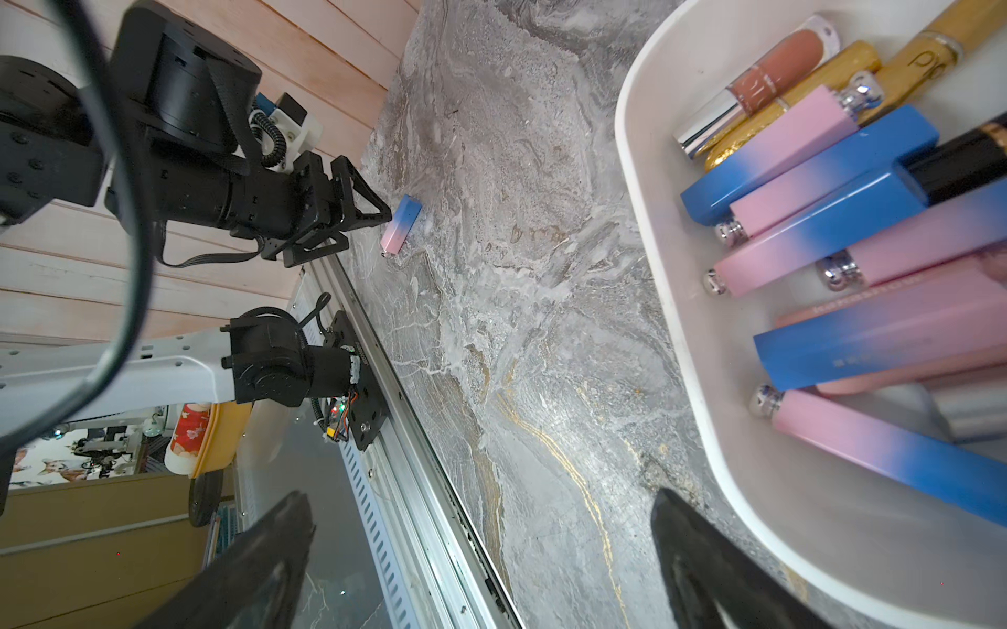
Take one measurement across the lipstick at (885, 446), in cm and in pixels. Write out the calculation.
Real size: about 1.9 cm
Edges: (875, 472), (894, 426)
Size in the image = sqrt((894 - 875)^2 + (472 - 426)^2) = 50 px
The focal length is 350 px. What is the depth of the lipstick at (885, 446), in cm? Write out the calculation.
Depth = focal length * real size / size in the image = 350 * 1.9 / 50 = 13.3 cm
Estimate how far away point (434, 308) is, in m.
0.391
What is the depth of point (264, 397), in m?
0.377
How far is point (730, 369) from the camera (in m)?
0.179
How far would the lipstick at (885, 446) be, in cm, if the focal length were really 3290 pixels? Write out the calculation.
Depth = focal length * real size / size in the image = 3290 * 1.9 / 50 = 125.0 cm
